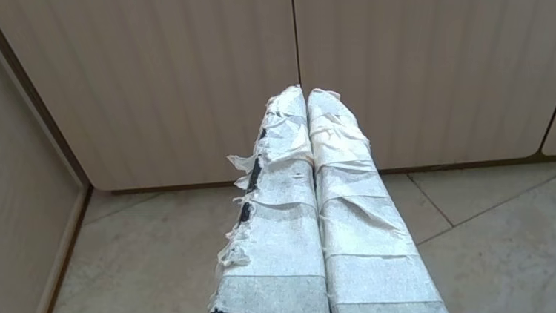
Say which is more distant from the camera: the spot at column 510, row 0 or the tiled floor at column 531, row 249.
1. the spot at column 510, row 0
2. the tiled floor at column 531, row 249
2
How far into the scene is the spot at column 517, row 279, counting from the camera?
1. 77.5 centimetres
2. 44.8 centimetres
1
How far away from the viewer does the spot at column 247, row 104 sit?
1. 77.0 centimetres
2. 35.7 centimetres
1
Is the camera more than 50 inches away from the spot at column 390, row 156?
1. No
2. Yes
1
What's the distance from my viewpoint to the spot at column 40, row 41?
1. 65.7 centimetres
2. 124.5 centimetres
1
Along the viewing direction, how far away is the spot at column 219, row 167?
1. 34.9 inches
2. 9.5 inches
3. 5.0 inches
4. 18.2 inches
1
